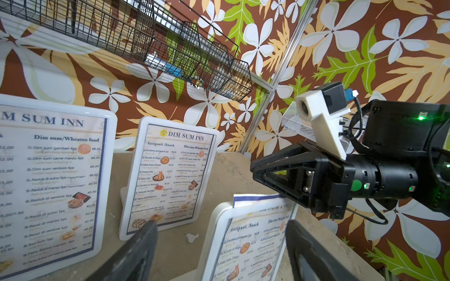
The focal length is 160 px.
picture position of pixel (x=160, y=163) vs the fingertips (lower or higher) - Higher.
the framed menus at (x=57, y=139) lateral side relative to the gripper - Left.
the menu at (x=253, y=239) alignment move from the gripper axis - Right: 3.9cm; down: 11.2cm.
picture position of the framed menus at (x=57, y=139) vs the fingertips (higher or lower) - Higher.
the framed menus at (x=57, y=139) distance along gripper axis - 10.9cm.
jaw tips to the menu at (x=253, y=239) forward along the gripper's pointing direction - 6.4cm.
